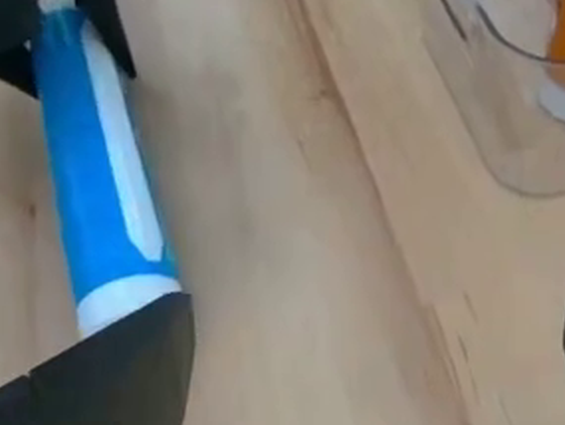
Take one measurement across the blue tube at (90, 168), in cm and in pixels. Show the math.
Actual size ~ 3.8 cm
Edge pixels: (55, 176), (140, 159)
Size in the image = sqrt((140 - 55)**2 + (176 - 159)**2) = 87 px
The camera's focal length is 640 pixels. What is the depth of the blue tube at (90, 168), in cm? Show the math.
Depth = focal length * actual size / size in the image = 640 * 3.8 / 87 = 28.0 cm
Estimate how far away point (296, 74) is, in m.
0.386
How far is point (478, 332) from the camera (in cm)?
29.0
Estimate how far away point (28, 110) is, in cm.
40.4
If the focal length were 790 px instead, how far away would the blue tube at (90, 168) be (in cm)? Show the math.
Depth = focal length * actual size / size in the image = 790 * 3.8 / 87 = 34.5 cm
